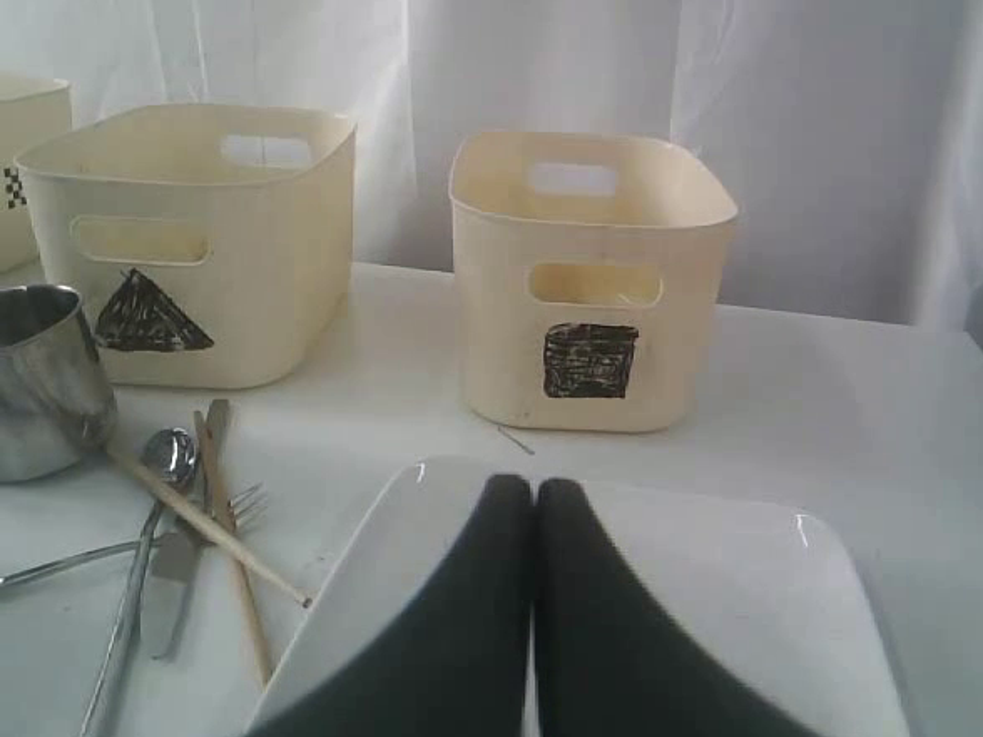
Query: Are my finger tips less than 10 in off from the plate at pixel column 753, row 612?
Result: no
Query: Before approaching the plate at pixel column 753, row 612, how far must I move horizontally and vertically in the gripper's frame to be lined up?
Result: 4.3 in to the right, 8.0 in down
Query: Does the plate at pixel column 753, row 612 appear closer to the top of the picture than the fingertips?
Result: no
